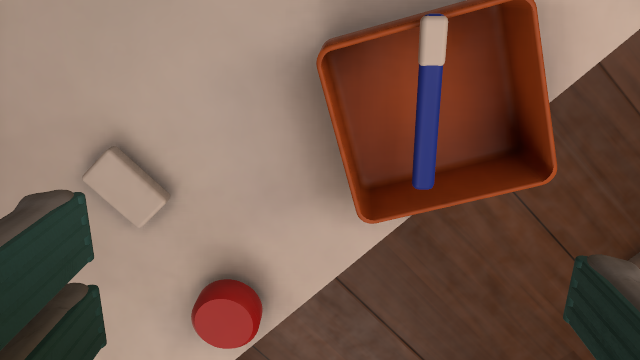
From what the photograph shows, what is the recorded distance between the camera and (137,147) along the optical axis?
1.195 ft

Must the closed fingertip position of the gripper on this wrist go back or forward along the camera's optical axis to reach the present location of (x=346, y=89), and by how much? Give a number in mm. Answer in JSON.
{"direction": "forward", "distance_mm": 210}

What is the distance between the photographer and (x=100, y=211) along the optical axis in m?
0.383

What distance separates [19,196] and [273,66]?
0.715 ft

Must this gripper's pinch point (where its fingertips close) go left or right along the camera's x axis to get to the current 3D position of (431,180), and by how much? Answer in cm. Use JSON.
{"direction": "right", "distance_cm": 6.2}

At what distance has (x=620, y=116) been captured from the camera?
42.73 inches

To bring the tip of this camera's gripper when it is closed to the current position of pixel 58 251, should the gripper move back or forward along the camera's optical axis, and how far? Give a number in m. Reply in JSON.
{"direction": "back", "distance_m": 0.018}

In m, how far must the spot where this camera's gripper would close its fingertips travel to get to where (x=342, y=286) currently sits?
1.152

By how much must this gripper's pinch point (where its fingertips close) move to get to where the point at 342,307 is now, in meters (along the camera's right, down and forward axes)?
(0.054, 0.296, 1.146)

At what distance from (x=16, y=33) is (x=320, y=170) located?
0.225 m

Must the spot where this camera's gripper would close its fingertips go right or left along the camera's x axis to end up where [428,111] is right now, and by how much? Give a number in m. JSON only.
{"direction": "right", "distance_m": 0.057}

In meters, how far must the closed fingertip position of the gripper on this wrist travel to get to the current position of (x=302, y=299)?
0.280

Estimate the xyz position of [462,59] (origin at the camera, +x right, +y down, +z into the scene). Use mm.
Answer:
(93, -79, 331)

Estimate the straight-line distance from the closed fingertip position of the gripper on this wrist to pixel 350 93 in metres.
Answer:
0.228

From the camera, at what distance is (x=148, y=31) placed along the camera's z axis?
13.25 inches

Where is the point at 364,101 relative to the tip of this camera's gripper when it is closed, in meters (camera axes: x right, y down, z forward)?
(0.027, -0.078, 0.213)

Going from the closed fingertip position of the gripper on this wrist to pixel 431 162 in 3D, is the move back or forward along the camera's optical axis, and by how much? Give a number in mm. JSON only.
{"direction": "forward", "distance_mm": 158}

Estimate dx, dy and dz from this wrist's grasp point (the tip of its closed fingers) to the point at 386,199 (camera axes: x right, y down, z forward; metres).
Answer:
(0.041, -0.012, 0.204)

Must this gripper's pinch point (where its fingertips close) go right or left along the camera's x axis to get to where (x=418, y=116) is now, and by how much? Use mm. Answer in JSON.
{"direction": "right", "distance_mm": 52}

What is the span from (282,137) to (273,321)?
6.05 inches
